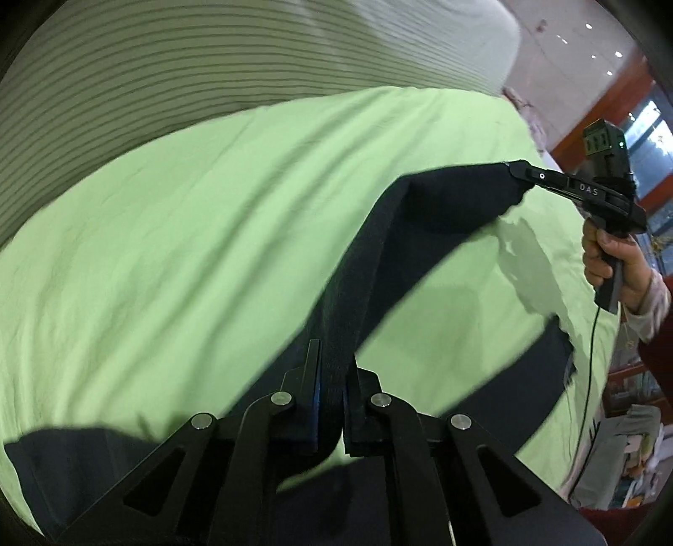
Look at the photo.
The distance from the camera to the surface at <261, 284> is 195 millimeters.
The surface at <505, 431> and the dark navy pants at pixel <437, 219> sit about 226 millimeters from each other.
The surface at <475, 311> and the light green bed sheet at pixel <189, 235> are 277 millimeters apart.
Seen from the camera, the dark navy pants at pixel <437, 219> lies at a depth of 216 millimeters.
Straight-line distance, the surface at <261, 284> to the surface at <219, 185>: 93 millimeters.
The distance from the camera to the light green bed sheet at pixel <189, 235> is 187 millimeters.
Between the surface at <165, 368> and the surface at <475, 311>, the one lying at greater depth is the surface at <475, 311>.
